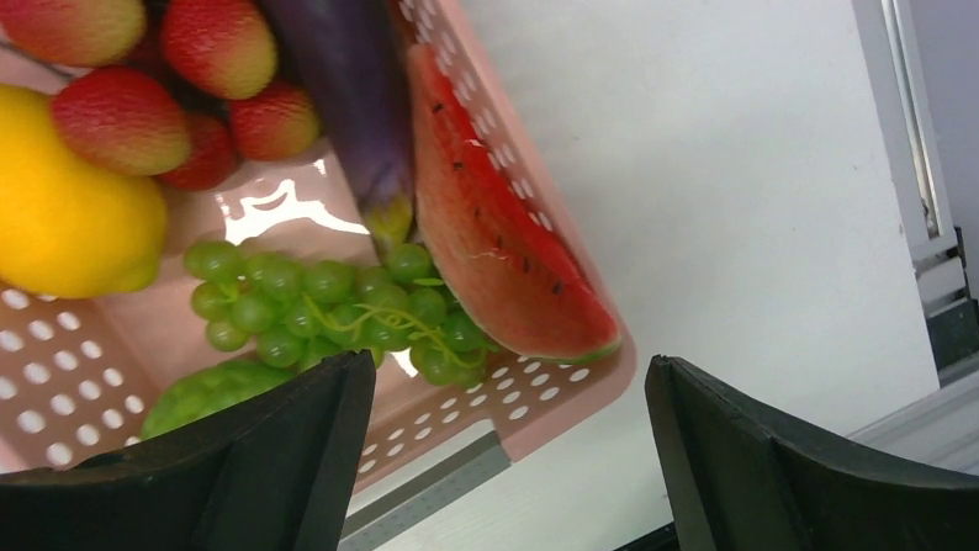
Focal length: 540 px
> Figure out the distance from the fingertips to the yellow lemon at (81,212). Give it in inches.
7 in.
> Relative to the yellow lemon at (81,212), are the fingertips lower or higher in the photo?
In the photo, the fingertips appear lower than the yellow lemon at (81,212).
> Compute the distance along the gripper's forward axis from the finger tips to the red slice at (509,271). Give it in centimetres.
6 cm ahead.
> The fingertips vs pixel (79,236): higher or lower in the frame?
In the frame, the fingertips appear lower than pixel (79,236).
